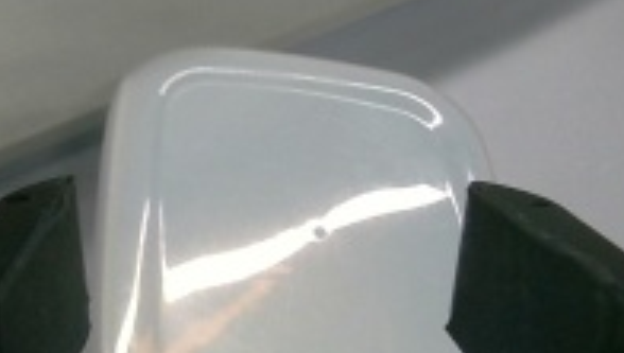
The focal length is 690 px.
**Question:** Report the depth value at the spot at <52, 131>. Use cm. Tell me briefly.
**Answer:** The depth of the spot at <52, 131> is 23.6 cm.

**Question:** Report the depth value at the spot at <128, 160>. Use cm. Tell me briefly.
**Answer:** The depth of the spot at <128, 160> is 17.9 cm.

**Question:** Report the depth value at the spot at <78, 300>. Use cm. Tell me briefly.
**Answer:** The depth of the spot at <78, 300> is 10.0 cm.

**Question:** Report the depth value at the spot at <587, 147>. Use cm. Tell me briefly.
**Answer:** The depth of the spot at <587, 147> is 33.5 cm.

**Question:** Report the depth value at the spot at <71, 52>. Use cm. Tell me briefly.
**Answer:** The depth of the spot at <71, 52> is 25.7 cm.

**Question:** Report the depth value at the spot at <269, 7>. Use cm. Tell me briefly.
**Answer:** The depth of the spot at <269, 7> is 30.5 cm.

